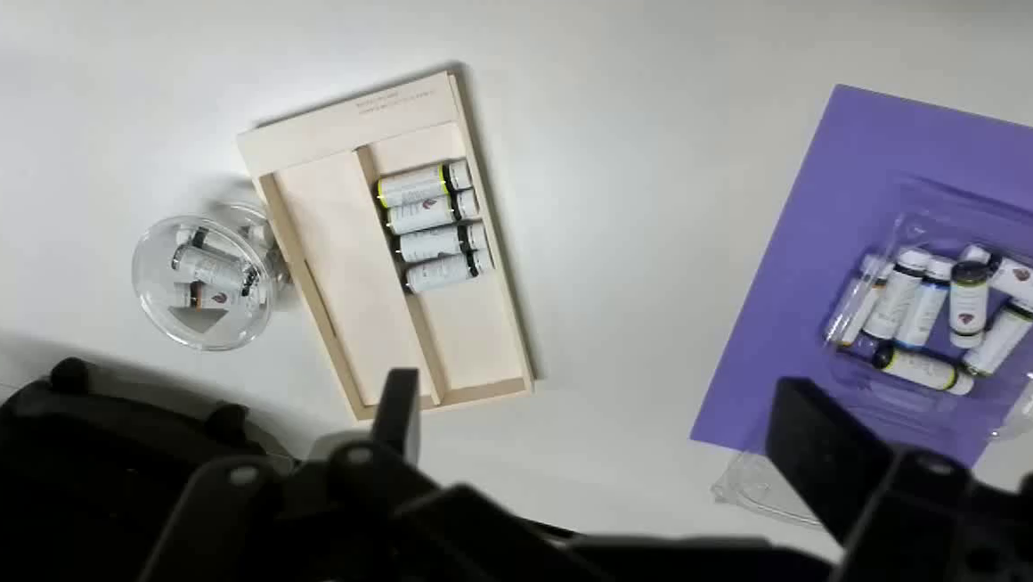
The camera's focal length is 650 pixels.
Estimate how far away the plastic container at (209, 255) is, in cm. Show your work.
Physical size ≈ 13.1 cm
Edges: (141, 305), (280, 254)
Size in the image = √((280 − 141)² + (305 − 254)²) = 148 px
Depth = focal length × physical size / size in the image = 650 × 13.1 / 148 = 57.5 cm
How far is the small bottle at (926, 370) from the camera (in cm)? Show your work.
Physical size ≈ 8.7 cm
Edges: (874, 353), (972, 386)
Size in the image = √((972 − 874)² + (386 − 353)²) = 103 px
Depth = focal length × physical size / size in the image = 650 × 8.7 / 103 = 54.9 cm
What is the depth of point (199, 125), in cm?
54.8
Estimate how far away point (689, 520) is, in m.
0.680
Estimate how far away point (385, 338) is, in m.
0.614
